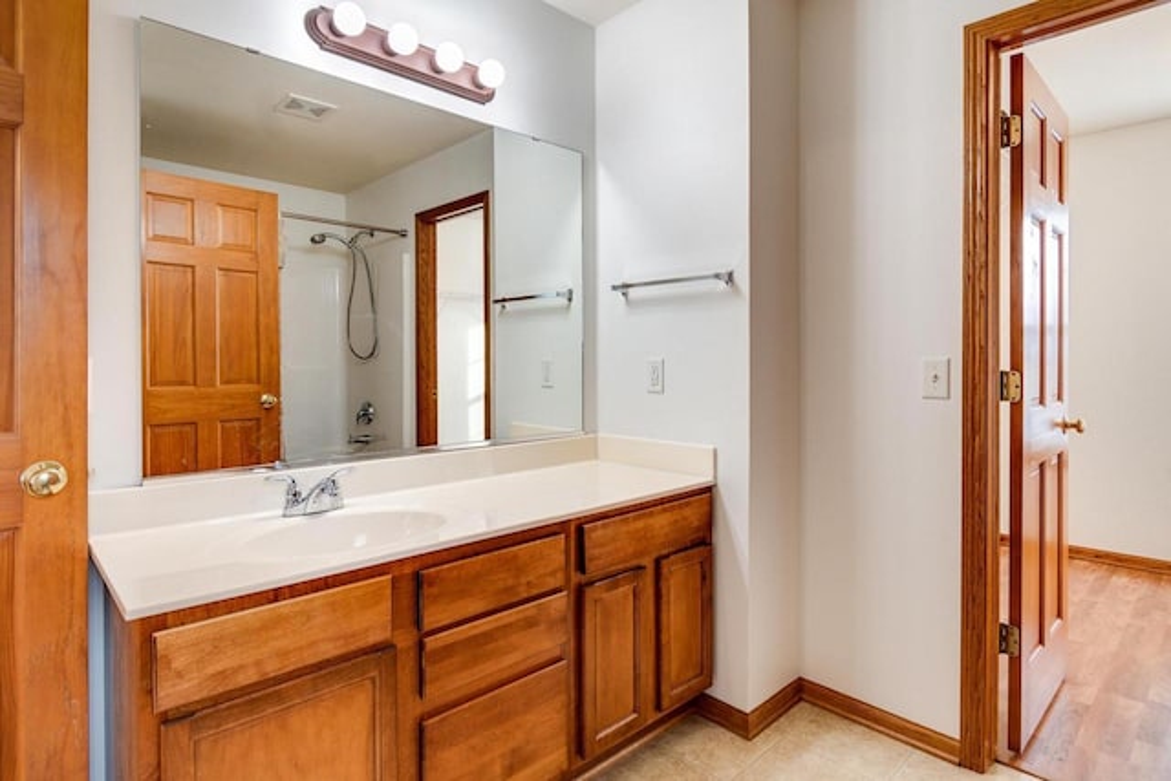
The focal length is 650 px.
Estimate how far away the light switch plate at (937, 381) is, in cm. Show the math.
Endpoints: (936, 357), (936, 400)
True size ≈ 12.1 cm
Size in the image = 400 − 357 = 43 px
Depth = focal length × true size ÷ size in the image = 650 × 12.1 ÷ 43 = 182.9 cm
